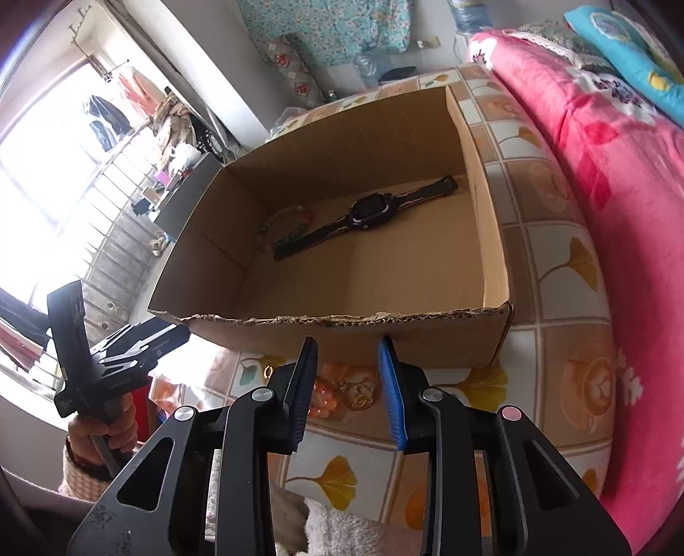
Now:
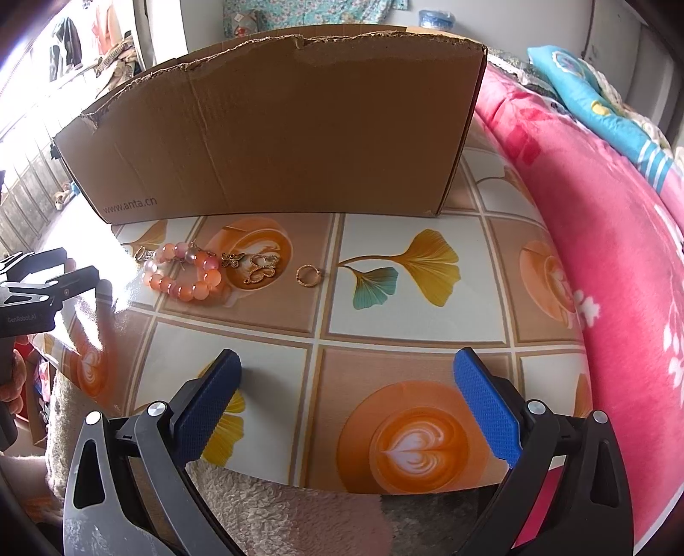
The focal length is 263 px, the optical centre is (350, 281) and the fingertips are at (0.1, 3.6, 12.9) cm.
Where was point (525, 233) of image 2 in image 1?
[577, 338]
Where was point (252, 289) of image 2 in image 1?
[358, 411]
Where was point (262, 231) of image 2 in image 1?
[359, 363]
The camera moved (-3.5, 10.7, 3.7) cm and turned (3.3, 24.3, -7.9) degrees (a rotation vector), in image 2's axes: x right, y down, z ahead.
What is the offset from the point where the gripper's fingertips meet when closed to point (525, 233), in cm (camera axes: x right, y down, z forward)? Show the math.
Match in image 1: (577, 338)
Lens distortion: too large to triangulate
Depth ~ 15.8 cm
Right of the camera ~ 12.7 cm
Down from the camera ~ -3.5 cm
From the fingertips = (right, down, depth) - fingertips = (12.7, -3.5, 15.8) - (0.1, 3.6, 12.9) = (12.6, -7.1, 2.9) cm
Between the fingers? no
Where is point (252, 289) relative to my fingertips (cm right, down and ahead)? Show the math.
Match in image 1: (358, 411)
Lens distortion: too large to triangulate
Depth ~ 13.5 cm
Right of the camera ~ -5.3 cm
Down from the camera ~ 0.4 cm
From the fingertips = (right, down, depth) - fingertips = (-5.3, 0.4, 13.5) - (0.1, 3.6, 12.9) = (-5.4, -3.2, 0.6) cm
Between the fingers? no
